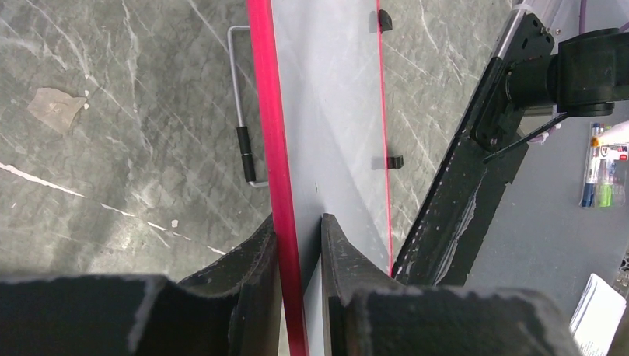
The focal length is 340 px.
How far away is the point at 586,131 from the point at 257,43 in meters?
0.653

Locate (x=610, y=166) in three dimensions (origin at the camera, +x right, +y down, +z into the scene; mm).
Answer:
(511, -20, 566)

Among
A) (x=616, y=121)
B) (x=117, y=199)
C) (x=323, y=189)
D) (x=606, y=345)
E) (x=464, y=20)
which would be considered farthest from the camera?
(x=606, y=345)

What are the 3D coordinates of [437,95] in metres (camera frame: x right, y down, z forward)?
(0.154, -0.103, 0.419)

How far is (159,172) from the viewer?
302mm

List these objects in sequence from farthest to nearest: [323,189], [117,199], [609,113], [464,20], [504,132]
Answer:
[504,132]
[464,20]
[609,113]
[117,199]
[323,189]

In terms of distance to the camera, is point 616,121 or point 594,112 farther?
point 616,121

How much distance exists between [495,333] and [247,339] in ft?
0.150

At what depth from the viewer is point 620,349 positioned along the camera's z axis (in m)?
0.665

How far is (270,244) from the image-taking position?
10.4 cm

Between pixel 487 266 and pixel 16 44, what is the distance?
574 millimetres

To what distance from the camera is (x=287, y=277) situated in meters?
0.116

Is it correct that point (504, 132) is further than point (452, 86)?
Yes

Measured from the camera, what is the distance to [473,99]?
1.475 ft

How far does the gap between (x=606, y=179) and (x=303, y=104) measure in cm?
67.6

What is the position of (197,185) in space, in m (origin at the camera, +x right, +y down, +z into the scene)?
(-0.110, 0.007, 0.315)

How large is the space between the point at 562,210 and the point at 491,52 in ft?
0.965

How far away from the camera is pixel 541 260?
0.531 m

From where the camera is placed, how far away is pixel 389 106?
39.2 cm

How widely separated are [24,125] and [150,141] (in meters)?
0.088

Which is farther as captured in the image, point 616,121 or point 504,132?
point 616,121

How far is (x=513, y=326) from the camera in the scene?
32mm

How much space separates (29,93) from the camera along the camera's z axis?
0.260m
